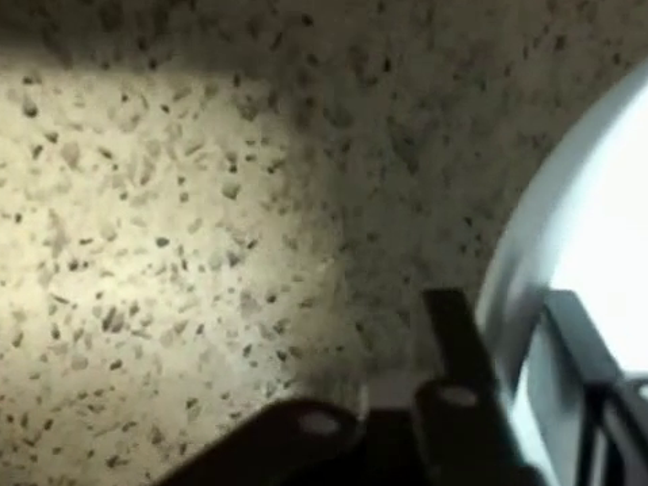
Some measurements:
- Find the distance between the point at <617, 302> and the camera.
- 7.9 in
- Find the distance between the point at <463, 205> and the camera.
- 9.3 in
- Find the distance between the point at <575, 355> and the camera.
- 5.8 in
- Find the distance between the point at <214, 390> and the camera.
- 9.0 in
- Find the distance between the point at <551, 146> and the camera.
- 9.4 in
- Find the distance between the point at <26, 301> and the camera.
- 8.3 in
